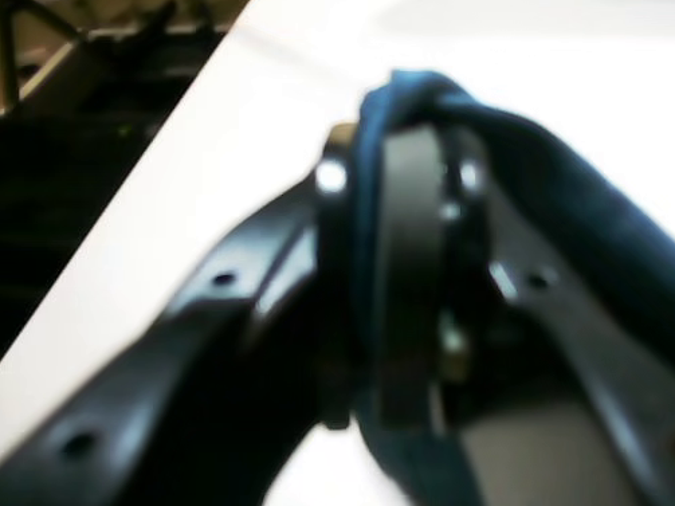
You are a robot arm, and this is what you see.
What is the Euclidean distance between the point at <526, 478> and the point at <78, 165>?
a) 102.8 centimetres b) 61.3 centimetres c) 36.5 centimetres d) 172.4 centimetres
a
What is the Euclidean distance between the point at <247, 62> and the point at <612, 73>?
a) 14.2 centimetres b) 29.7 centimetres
b
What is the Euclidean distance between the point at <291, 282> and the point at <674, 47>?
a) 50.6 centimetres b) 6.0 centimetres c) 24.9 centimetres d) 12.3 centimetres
a
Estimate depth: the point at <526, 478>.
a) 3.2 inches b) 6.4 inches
a
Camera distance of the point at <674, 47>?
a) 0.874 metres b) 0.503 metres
b
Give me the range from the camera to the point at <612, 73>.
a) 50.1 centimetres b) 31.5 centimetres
a
